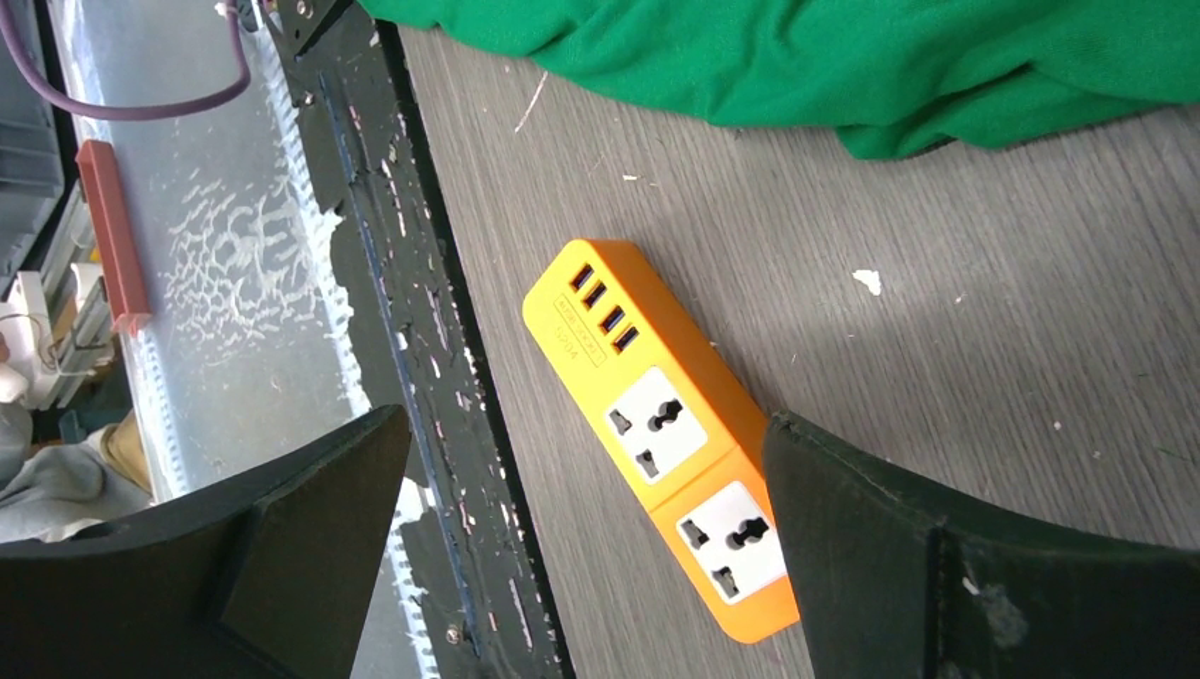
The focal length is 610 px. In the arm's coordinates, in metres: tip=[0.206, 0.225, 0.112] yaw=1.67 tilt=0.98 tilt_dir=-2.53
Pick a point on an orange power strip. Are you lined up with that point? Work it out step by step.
Orange power strip: at (672, 413)
Spot straight below the gripper: (726, 384)
Gap right in the picture ~ -0.017 m
Gap up in the picture ~ -0.011 m
Picture right, in the arm's axes = (cos(yaw), sin(yaw)) = (cos(1.67), sin(1.67)) = (-0.099, 0.995)
Picture up, in the arm's axes = (-sin(yaw), cos(yaw)) = (-0.995, -0.099)
Move = gap right * picture right + gap up * picture up = -0.017 * (-0.099, 0.995) + (-0.011) * (-0.995, -0.099) = (0.013, -0.016) m
Target = tip + move = (0.206, 0.225) + (0.013, -0.016) = (0.219, 0.209) m
Length of the move = sqrt(0.013**2 + (-0.016)**2) = 0.021 m
Lined up (within 0.02 m)? 0.021 >= 0.02, so no
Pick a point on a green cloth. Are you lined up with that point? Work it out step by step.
Green cloth: at (914, 74)
Spot straight below the gripper: (726, 384)
Gap right in the picture ~ 0.063 m
Gap up in the picture ~ 0.087 m
Picture right, in the arm's axes = (cos(yaw), sin(yaw)) = (cos(1.67), sin(1.67)) = (-0.099, 0.995)
Picture up, in the arm's axes = (-sin(yaw), cos(yaw)) = (-0.995, -0.099)
Move = gap right * picture right + gap up * picture up = 0.063 * (-0.099, 0.995) + 0.087 * (-0.995, -0.099) = (-0.093, 0.054) m
Target = tip + move = (0.206, 0.225) + (-0.093, 0.054) = (0.113, 0.279) m
Length of the move = sqrt((-0.093)**2 + 0.054**2) = 0.108 m
Lined up (within 0.02 m)? 0.108 >= 0.02, so no
